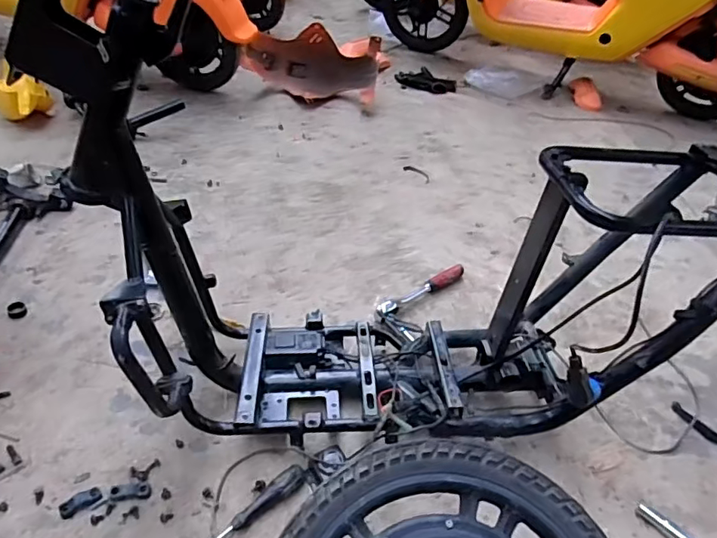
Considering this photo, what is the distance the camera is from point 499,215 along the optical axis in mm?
1303

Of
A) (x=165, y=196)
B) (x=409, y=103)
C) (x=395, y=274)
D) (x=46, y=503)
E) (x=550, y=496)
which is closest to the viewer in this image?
(x=550, y=496)

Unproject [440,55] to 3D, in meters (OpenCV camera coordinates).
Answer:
(0.359, -0.940, 2.343)

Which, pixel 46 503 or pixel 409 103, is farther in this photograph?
pixel 409 103

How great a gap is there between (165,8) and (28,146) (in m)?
0.527

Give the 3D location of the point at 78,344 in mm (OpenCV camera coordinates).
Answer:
(-471, 128, 897)

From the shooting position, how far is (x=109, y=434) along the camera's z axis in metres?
0.777

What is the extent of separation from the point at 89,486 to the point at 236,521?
206mm

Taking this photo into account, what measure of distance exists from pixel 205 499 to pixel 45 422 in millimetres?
276

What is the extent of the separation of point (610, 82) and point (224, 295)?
185.3cm

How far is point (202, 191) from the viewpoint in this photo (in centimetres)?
130.2

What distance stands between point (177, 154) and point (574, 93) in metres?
1.451

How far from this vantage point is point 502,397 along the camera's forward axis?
0.883 meters

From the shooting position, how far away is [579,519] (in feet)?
1.750

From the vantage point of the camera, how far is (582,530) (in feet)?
1.736

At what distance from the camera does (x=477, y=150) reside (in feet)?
5.239

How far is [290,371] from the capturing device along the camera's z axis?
850mm

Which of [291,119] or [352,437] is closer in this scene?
[352,437]

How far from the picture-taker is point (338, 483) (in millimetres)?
560

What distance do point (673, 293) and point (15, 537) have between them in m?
1.251

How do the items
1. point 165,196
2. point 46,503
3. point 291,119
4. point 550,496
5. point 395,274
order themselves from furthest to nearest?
point 291,119
point 165,196
point 395,274
point 46,503
point 550,496

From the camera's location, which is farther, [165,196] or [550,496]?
[165,196]

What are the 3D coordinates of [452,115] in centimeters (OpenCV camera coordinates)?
(31.8, -51.5, 179.0)
